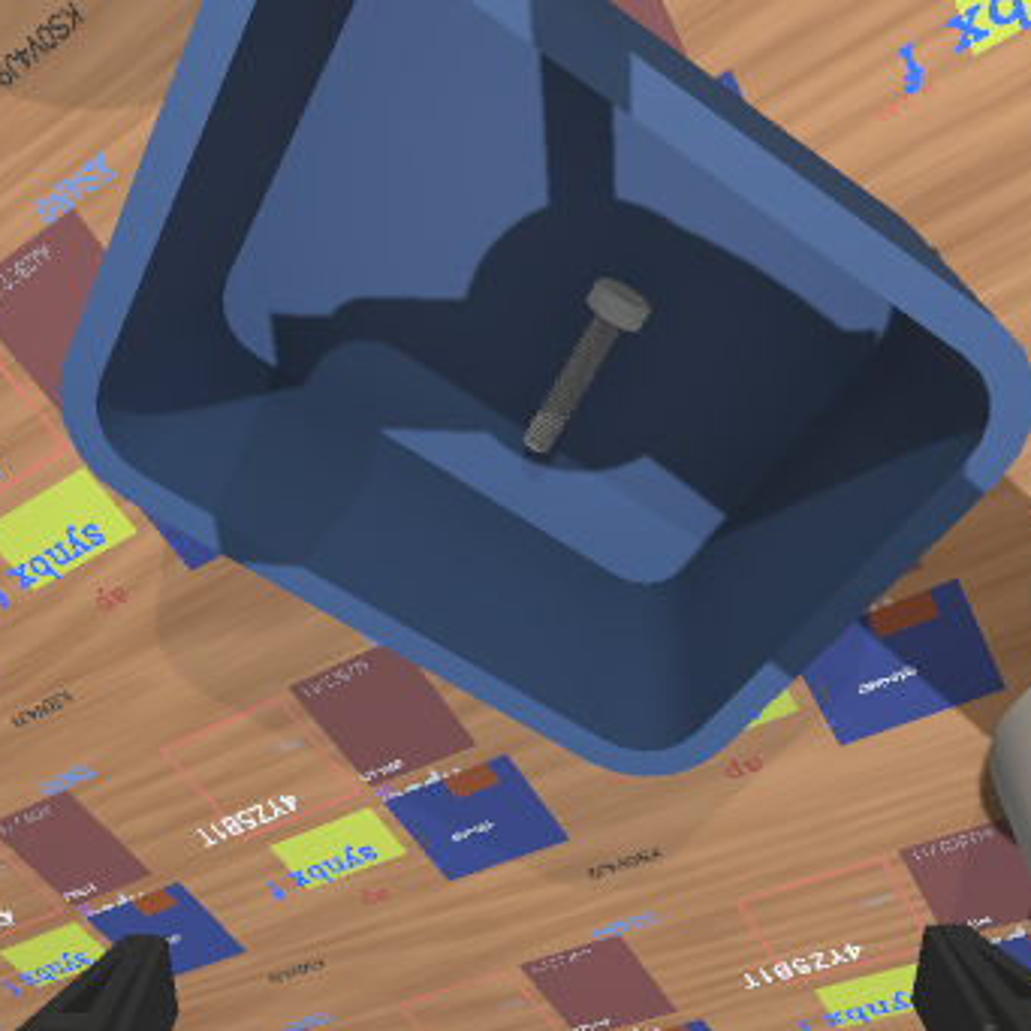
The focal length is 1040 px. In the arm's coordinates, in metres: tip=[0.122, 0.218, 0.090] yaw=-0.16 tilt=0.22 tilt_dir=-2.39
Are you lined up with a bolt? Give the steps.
Bolt: at (586, 357)
Going straight down, the gripper lands at: (603, 390)
Offset right in the image ~ -0.004 m
Offset up in the image ~ 0.013 m
Image right, in the arm's axes = (cos(yaw), sin(yaw)) = (cos(-0.16), sin(-0.16)) = (0.987, -0.159)
Image up, in the arm's axes = (-sin(yaw), cos(yaw)) = (0.159, 0.987)
Move = offset right * image right + offset up * image up = -0.004 * (0.987, -0.159) + 0.013 * (0.159, 0.987) = (-0.002, 0.013) m
Target = tip + move = (0.122, 0.218) + (-0.002, 0.013) = (0.120, 0.231) m
Distance to move = sqrt((-0.002)**2 + 0.013**2) = 0.013 m
Lined up (within 0.02 m)? 0.013 < 0.02, so yes
